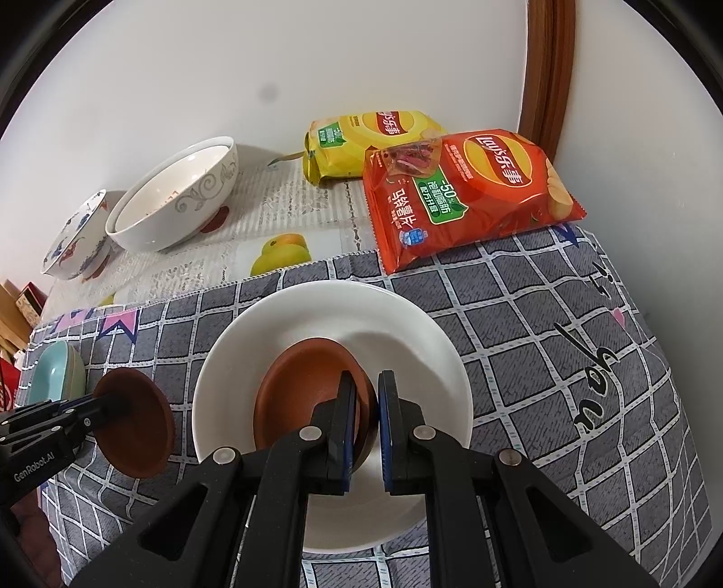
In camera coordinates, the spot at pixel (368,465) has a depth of 4.8 inches.
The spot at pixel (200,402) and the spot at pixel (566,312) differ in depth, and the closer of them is the spot at pixel (200,402).
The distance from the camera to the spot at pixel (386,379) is 4.2 inches.
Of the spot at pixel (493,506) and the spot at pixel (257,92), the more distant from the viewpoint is the spot at pixel (257,92).
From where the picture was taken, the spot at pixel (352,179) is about 11.6 inches away.
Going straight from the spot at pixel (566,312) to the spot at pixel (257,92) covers 17.1 inches.
